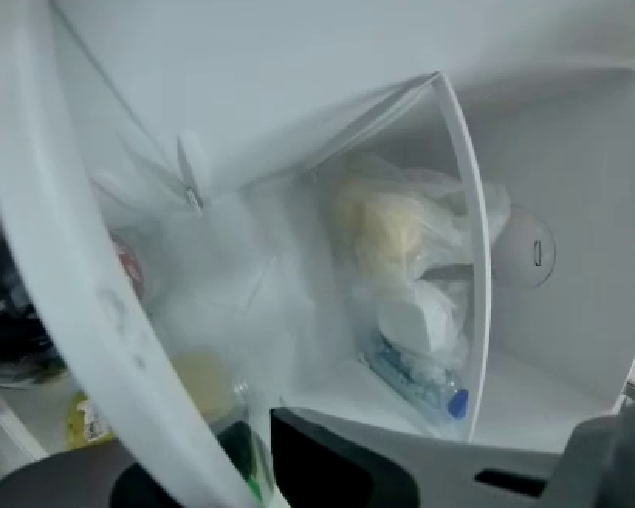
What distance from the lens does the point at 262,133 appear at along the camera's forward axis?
0.20 metres

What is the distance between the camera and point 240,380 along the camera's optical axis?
1.230ft

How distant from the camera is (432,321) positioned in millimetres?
270

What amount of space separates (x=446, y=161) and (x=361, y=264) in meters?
0.21

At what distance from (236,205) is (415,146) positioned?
1.011ft

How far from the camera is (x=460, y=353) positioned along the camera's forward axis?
29.2cm

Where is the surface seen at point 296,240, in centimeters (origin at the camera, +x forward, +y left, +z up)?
(41.2, 3.6, 2.3)

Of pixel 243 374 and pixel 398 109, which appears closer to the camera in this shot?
pixel 398 109

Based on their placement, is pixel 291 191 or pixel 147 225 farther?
pixel 291 191

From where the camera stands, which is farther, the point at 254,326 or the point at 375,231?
the point at 254,326

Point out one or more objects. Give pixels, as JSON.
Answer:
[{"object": "knotted clear plastic bag", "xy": [408, 254]}]

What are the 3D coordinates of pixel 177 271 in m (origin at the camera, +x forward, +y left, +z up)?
(0.327, 0.220, -0.023)

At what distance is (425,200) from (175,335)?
0.42 metres

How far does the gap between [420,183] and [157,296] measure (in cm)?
42.6

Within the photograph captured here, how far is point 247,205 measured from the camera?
37.3 cm

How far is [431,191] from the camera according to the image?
1.041 ft

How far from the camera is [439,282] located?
11.26 inches

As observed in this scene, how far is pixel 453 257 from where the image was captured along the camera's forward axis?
1.049 feet
